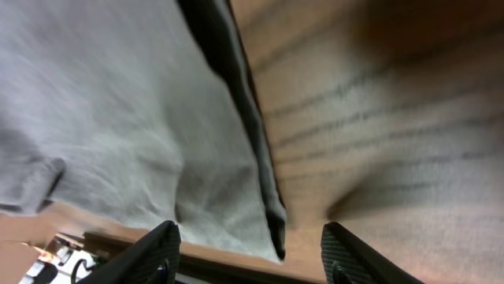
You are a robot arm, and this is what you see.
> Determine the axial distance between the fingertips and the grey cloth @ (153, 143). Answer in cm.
2.3
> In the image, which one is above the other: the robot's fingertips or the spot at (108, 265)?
the robot's fingertips
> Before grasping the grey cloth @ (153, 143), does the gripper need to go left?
yes
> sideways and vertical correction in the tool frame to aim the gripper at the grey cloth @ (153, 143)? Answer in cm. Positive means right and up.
-4.0, 2.7
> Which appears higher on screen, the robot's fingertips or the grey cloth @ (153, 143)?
the grey cloth @ (153, 143)
